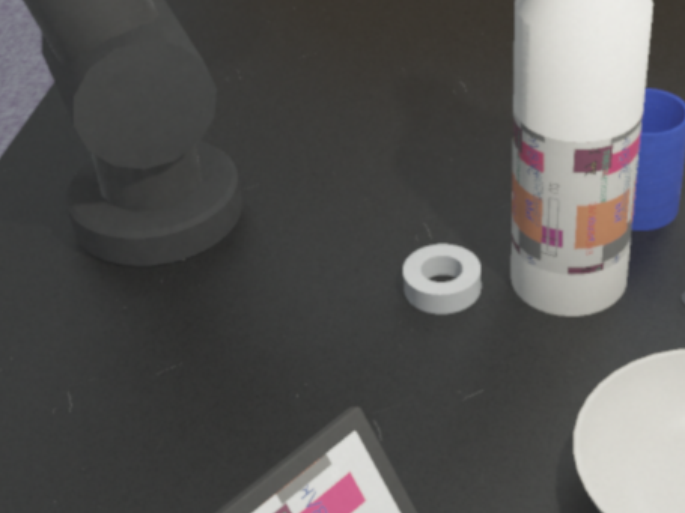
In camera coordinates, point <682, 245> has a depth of 957 mm.
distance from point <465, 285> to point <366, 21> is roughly 442 mm
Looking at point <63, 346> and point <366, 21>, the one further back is point <366, 21>.
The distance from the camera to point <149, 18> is 907 mm.
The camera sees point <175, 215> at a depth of 978 mm.
